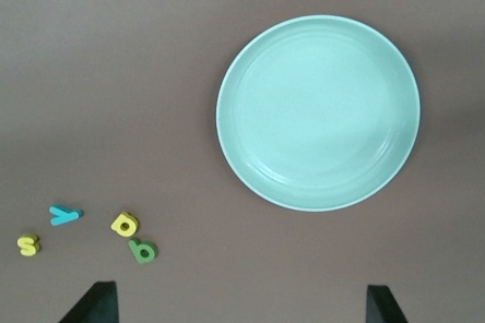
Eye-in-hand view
(1) Grasp planning: width of the blue plate at (318, 100) (mm)? Number only.
Solution: 196
(2) Tell me the distance from the viewpoint to the blue plate at (318, 100). In mm, please. Number only.
Solution: 425
